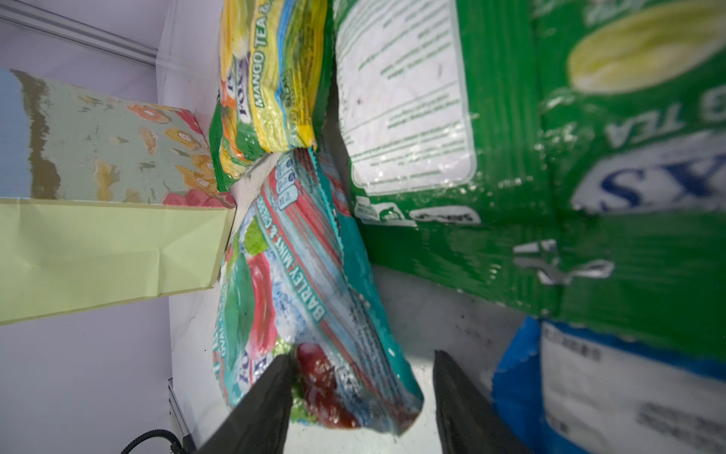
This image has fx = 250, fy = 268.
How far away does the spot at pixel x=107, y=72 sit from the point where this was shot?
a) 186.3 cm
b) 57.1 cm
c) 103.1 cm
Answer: b) 57.1 cm
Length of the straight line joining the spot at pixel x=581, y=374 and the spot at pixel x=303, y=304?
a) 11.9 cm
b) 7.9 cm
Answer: b) 7.9 cm
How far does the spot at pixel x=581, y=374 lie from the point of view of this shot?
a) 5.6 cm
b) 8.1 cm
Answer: a) 5.6 cm
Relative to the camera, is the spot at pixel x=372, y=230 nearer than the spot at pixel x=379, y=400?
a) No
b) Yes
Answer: a) No
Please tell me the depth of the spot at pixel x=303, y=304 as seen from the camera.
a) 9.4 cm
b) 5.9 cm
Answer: a) 9.4 cm
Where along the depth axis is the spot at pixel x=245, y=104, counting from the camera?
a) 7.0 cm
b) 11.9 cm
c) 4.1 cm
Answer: b) 11.9 cm
